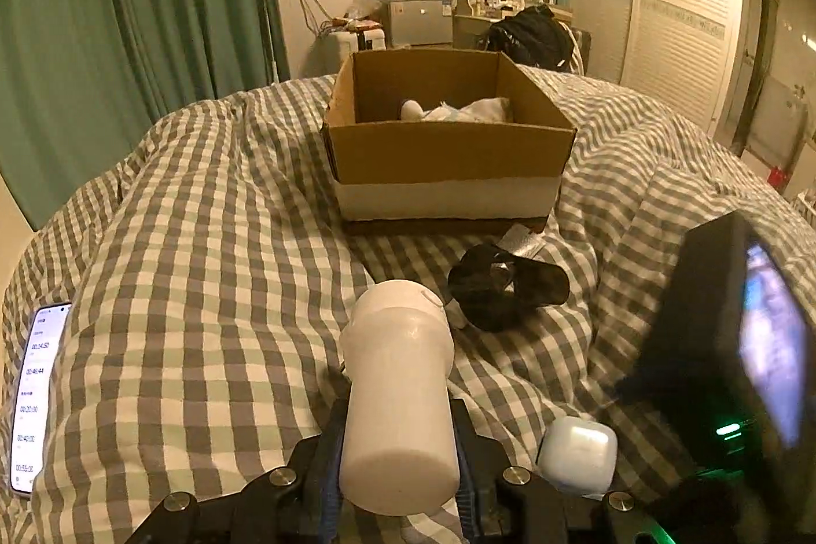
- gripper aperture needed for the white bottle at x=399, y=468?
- about 30 mm
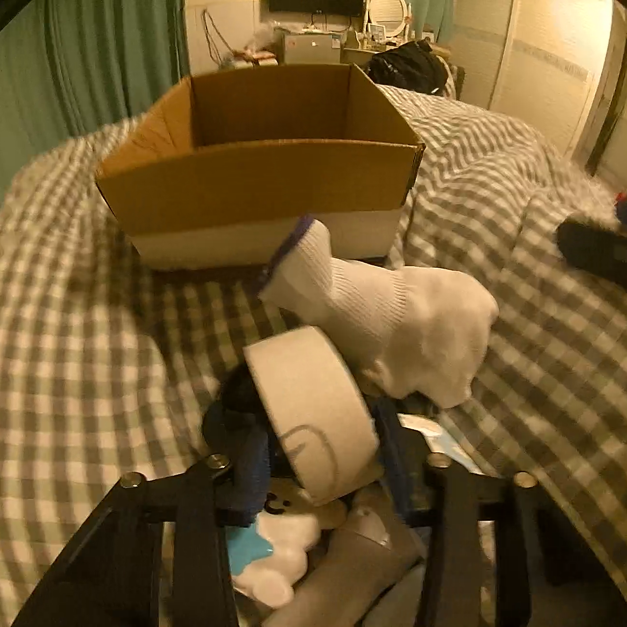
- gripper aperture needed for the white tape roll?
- about 32 mm
